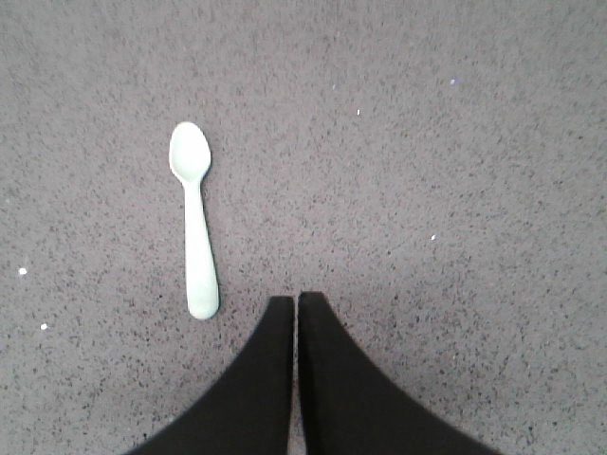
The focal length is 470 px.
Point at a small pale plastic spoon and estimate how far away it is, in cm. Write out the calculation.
Position in the image: (188, 149)
Endpoints: (187, 122), (199, 319)
Apparent span = sqrt((199 - 187)**2 + (319 - 122)**2) = 197 px
Actual span ~ 15.8 cm
Depth = focal length * actual span / apparent span = 470 * 15.8 / 197 = 37.7 cm
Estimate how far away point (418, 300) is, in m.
0.33
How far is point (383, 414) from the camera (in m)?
0.07
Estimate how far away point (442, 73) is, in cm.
41.0
